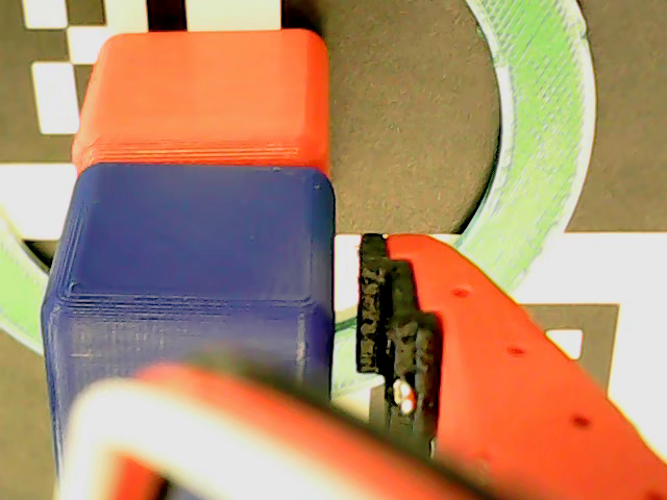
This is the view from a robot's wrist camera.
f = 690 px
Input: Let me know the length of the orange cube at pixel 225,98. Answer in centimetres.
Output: 2.6 cm
